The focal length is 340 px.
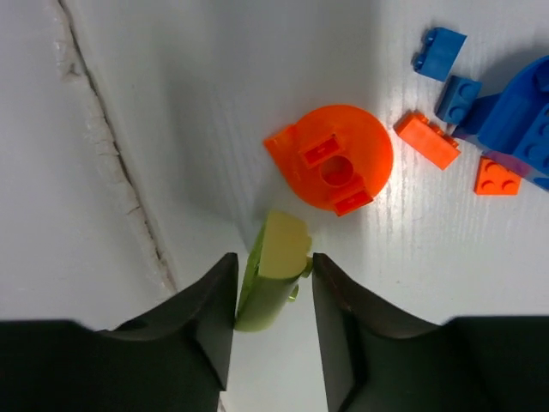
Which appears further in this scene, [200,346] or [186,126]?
[186,126]

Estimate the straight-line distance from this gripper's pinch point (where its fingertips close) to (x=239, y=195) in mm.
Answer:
34

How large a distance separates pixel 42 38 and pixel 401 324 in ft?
0.54

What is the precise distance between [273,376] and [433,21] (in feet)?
0.68

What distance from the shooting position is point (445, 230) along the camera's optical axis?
152 mm

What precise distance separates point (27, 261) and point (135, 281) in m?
0.07

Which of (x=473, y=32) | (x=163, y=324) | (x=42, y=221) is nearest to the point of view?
(x=163, y=324)

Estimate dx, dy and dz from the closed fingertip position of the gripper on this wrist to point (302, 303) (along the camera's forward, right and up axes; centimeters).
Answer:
(3.5, 1.5, -2.9)

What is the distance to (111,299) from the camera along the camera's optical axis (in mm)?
197

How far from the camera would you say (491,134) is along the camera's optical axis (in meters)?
0.12

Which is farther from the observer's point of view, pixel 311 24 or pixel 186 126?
pixel 186 126

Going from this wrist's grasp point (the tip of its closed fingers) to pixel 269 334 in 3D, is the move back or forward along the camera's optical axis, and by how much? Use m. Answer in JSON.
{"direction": "forward", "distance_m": 0.050}

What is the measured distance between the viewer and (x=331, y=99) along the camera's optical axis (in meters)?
0.13

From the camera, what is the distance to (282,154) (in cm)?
14.3

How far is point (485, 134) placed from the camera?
0.377ft

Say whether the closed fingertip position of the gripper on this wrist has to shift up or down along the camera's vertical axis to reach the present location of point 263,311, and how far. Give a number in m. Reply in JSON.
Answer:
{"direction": "down", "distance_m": 0.021}

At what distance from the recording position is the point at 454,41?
0.369ft

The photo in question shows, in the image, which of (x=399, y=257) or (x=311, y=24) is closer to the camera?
(x=311, y=24)

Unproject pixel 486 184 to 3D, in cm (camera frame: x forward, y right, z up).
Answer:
(13.7, 8.4, 1.1)

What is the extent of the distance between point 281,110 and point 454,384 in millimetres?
120

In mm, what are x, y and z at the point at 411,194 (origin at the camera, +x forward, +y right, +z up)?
(147, 57, 7)

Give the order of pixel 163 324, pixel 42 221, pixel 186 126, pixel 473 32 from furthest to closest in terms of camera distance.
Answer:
pixel 42 221 → pixel 186 126 → pixel 473 32 → pixel 163 324

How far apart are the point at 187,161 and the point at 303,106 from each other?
0.191 ft

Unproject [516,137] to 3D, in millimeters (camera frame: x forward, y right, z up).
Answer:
(113, 80, 24)

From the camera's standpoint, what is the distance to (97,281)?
192 mm

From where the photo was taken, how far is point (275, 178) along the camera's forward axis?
15.2cm
